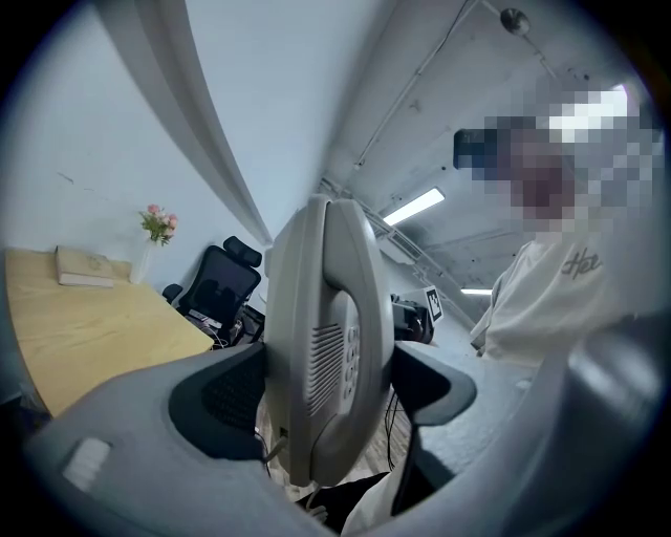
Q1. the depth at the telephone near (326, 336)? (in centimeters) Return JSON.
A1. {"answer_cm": 9.6}

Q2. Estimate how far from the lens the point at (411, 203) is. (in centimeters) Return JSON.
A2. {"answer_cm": 215.7}

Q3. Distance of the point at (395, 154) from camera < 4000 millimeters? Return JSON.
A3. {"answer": true}

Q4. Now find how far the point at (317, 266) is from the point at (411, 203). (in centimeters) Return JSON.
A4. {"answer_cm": 255.1}

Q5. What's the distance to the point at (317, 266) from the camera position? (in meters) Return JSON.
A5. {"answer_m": 0.096}

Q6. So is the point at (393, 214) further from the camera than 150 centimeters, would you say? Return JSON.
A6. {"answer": true}

